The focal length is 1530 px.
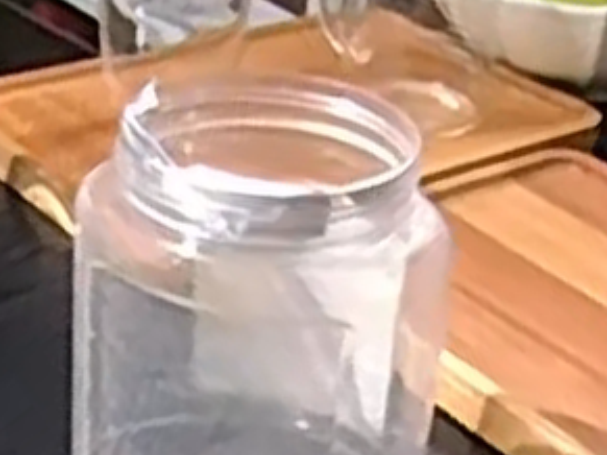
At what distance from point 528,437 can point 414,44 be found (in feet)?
1.11

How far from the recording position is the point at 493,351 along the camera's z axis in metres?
0.61

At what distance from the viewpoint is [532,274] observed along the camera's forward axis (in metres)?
0.68

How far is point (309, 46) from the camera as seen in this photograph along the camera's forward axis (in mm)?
838

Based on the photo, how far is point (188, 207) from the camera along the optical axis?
0.41 meters

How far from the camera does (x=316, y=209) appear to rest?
41.3cm

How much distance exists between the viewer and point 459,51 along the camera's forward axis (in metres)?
0.85

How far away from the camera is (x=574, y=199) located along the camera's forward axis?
738 millimetres

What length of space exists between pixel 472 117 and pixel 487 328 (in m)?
0.22

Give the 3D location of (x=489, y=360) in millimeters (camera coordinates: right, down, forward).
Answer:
(73, 52, 603)

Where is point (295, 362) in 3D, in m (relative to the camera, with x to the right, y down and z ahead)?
(-0.003, 0.046, 0.522)

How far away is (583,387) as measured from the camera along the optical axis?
0.59m

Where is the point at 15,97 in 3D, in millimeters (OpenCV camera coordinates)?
(-146, -66, 778)

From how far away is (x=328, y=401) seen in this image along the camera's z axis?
0.52 metres

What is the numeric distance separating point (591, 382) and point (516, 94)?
278 millimetres
